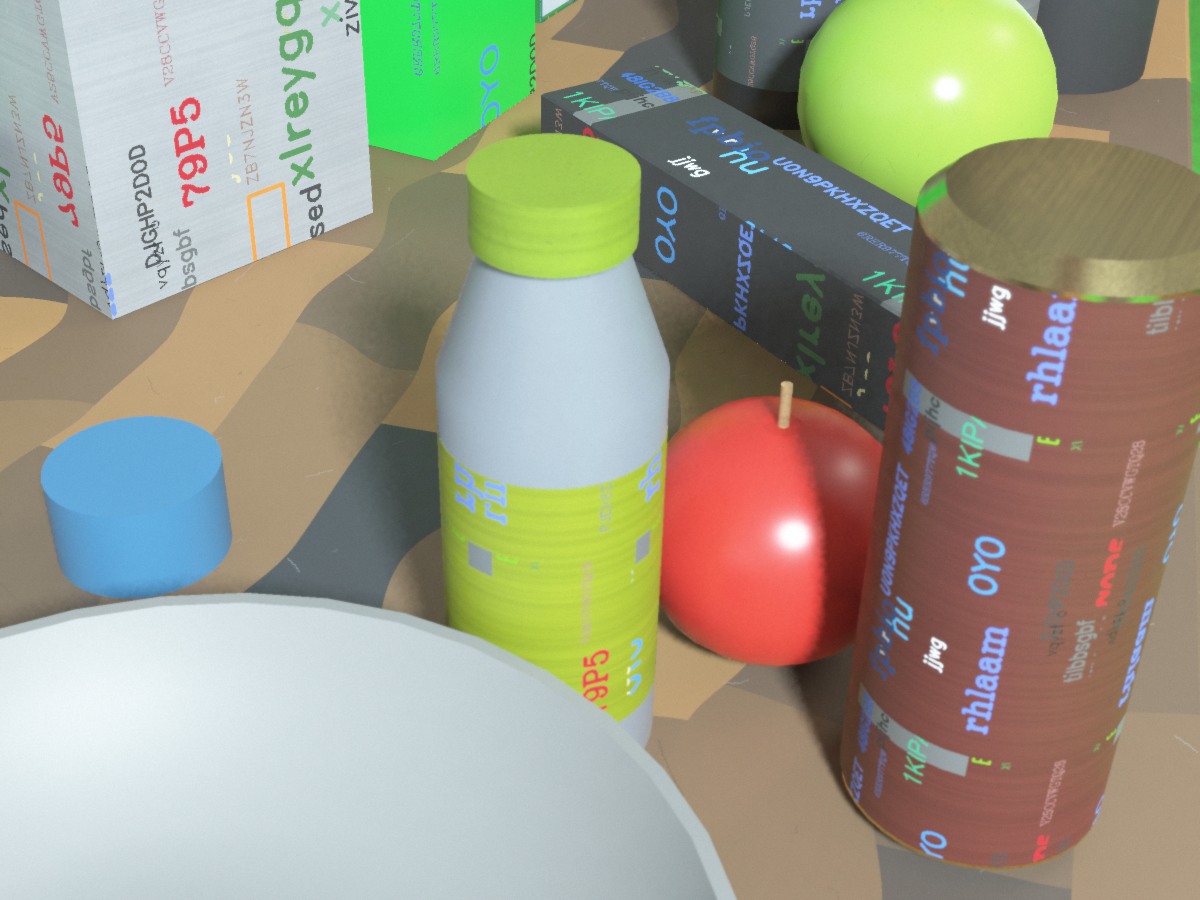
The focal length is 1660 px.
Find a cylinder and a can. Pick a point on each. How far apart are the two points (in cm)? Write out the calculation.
Cylinder: at (137, 506), depth ≈ 37.8 cm
Can: at (1024, 494), depth ≈ 27.1 cm
Gap in the image plane ≈ 17.4 cm
Depth gap = 37.8 - 27.1 = 10.7 cm
Straight-line distance = sqrt(gap in the image plane^2 + depth gap^2) = sqrt(17.4^2 + 10.7^2) = 20.4 cm
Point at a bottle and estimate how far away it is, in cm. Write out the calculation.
Location: (556, 423)
Edges: (540, 667), (562, 134)
Apparent size = sqrt((562 - 540)^2 + (667 - 134)^2) = 533 px
True size ≈ 10.1 cm
Distance = focal length * true size / apparent size = 1660 * 10.1 / 533 = 31.5 cm
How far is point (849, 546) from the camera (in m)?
0.34
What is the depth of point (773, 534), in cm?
33.8
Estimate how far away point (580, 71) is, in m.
0.66
